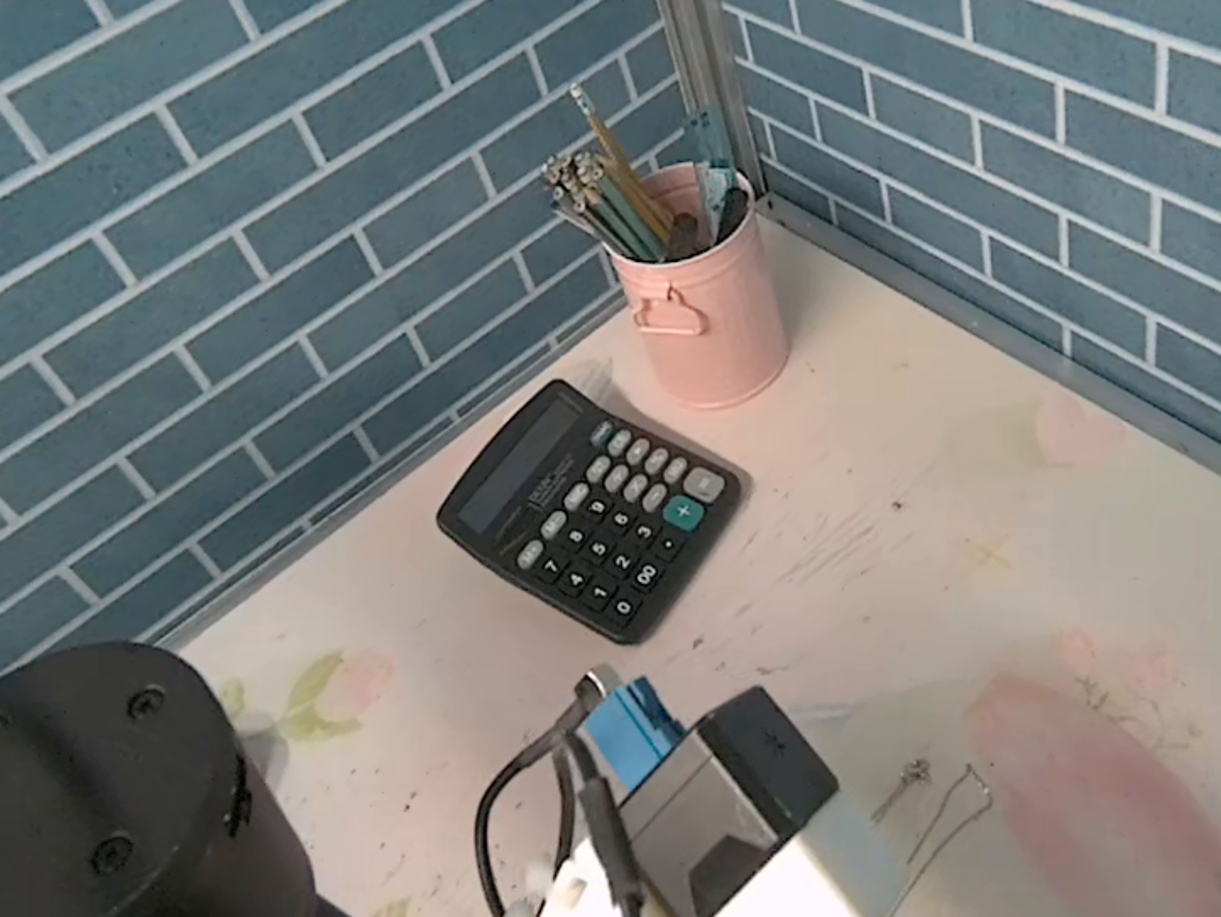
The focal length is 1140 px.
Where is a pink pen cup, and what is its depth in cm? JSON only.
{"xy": [704, 305], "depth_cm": 67.5}
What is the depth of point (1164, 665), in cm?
55.9
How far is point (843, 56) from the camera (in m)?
0.730
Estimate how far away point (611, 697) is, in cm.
21.3
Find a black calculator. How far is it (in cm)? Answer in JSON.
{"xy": [591, 510], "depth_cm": 67.0}
